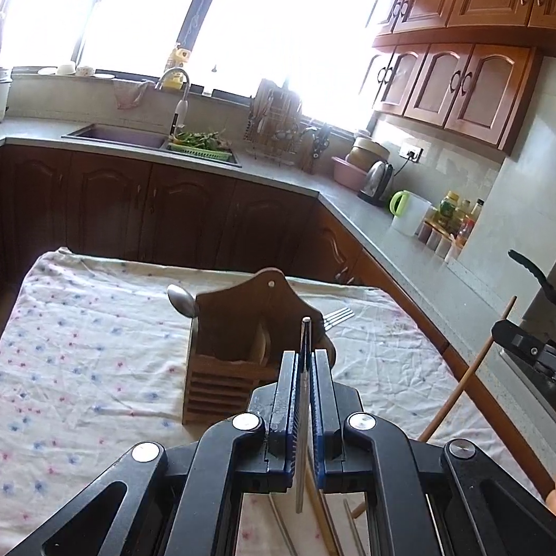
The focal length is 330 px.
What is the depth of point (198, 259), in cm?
139.1
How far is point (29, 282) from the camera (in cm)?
39.8
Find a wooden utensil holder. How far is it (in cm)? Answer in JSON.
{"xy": [240, 330], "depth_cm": 34.5}
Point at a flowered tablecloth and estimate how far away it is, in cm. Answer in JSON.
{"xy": [79, 352], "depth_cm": 34.5}
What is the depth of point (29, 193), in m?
0.96
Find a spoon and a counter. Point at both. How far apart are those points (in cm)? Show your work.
Spoon: pixel (180, 299), depth ≈ 27.2 cm
Counter: pixel (422, 268), depth ≈ 95.7 cm
Offset in the image plane ≈ 48.2 cm
Depth offset = 95.7 - 27.2 = 68.5 cm
Total distance = √(offset in the image plane² + depth offset²) = √(48.2² + 68.5²) = 83.8 cm
